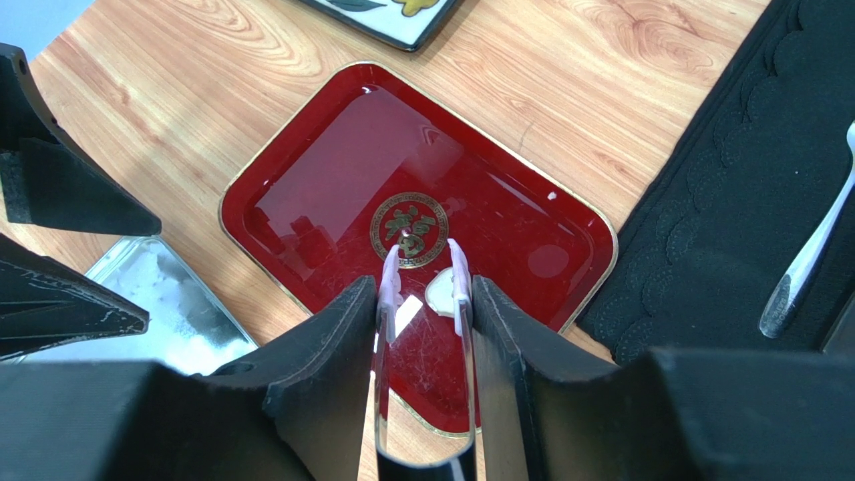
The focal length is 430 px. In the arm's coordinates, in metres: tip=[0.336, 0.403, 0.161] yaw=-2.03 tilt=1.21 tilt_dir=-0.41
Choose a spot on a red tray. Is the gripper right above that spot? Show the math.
Red tray: pixel (331, 170)
Spot straight below the gripper: (449, 332)
Offset right in the picture ≈ -0.084 m
Offset up in the picture ≈ 0.119 m
Picture right, in the arm's axes = (cos(yaw), sin(yaw)) = (cos(-2.03), sin(-2.03)) = (-0.443, -0.896)
Picture up, in the arm's axes = (-sin(yaw), cos(yaw)) = (0.896, -0.443)
Move = offset right × picture right + offset up × picture up = -0.084 × (-0.443, -0.896) + 0.119 × (0.896, -0.443) = (0.144, 0.023) m
New position = tip + move = (0.336, 0.403) + (0.144, 0.023) = (0.480, 0.426) m
Distance to move = √(0.144² + 0.023²) = 0.146 m
Lined up (within 0.02 m)? 0.146 ≥ 0.02, so no
